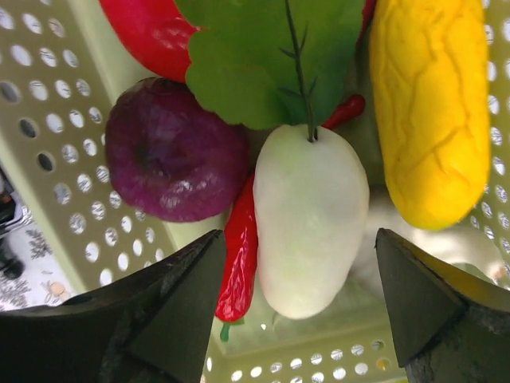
<question>If you scatter-plot the objects' pixel coordinates on matplotlib's default y-up axes without inverting them, which of the white leafy radish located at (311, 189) or the red chili located at (236, 291) is plotted lower?</question>
<answer>the white leafy radish</answer>
<question>Looking from the bottom of the picture upward, is the red chili located at (236, 291) seen later than the white leafy radish?</question>
<answer>no</answer>
